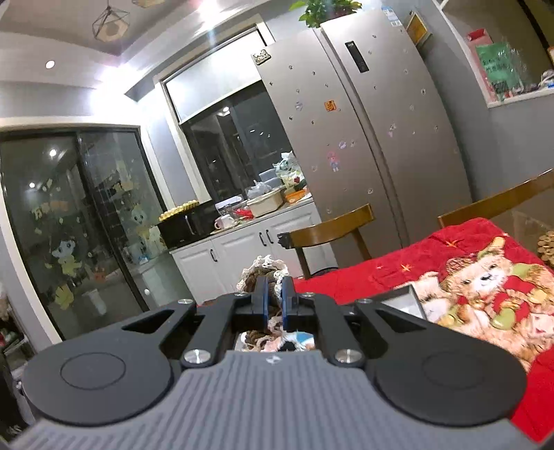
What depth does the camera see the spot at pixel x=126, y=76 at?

Around 195.2 cm

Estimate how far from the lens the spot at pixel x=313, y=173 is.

Around 138.5 cm

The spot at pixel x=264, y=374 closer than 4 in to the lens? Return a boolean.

True

